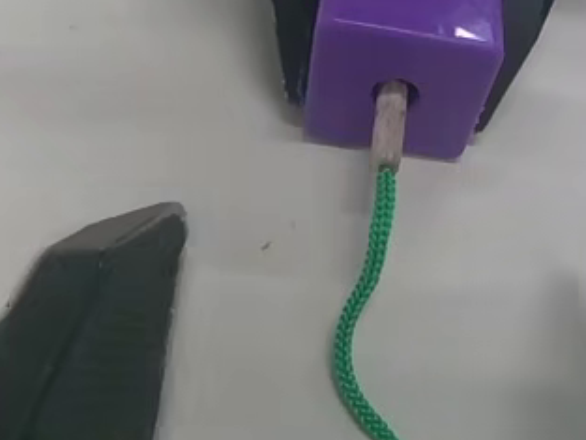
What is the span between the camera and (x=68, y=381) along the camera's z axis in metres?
0.06

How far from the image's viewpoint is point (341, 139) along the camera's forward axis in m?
0.12

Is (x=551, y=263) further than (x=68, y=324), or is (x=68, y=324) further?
(x=551, y=263)

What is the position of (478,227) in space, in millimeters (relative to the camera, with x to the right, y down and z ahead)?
(29, 1, 114)

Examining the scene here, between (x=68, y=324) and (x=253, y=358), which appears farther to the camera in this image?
(x=253, y=358)

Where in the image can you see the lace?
(345, 339)

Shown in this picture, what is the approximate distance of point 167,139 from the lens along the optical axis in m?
0.12

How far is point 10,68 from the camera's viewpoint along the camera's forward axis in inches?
5.04

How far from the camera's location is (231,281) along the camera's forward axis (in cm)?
10.8

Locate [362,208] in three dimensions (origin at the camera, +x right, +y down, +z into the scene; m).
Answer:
(0.011, -0.002, 0.116)

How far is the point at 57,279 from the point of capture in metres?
0.07

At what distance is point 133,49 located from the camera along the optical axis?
131 millimetres

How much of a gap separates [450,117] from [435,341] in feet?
0.11

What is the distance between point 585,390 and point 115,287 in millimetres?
66

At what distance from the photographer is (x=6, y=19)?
13.4cm

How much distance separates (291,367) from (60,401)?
0.145 ft
